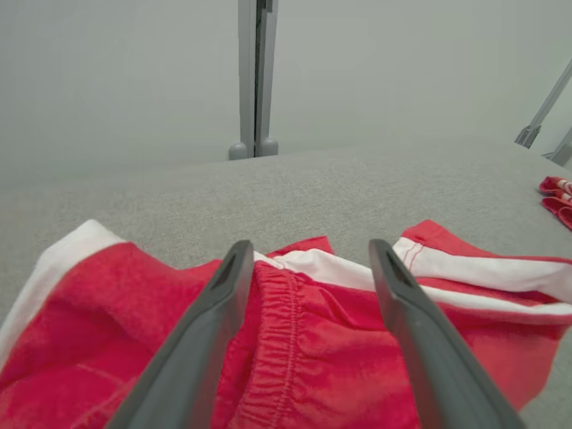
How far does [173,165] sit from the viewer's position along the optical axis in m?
0.56

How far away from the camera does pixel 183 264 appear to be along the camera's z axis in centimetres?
20.3

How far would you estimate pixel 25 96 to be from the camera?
1.334 ft

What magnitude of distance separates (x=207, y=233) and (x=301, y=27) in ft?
1.44

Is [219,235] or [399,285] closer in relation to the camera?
[399,285]

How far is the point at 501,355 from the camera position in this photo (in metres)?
0.13

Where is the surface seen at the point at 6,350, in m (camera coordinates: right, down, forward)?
(-0.113, 0.055, 0.126)

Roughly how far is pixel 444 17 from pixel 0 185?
840mm

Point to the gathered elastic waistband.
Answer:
[279,321]

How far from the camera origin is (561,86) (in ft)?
2.60

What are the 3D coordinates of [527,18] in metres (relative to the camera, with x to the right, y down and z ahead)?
(0.576, -0.473, 0.619)

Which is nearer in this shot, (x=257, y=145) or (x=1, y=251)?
(x=1, y=251)

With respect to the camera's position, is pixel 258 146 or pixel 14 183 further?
pixel 258 146

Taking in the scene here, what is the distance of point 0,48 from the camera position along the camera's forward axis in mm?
365

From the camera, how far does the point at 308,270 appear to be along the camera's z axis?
15.8 cm

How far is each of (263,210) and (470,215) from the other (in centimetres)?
21.1

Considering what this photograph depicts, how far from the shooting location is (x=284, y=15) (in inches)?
18.76

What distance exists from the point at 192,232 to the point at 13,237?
0.12 meters
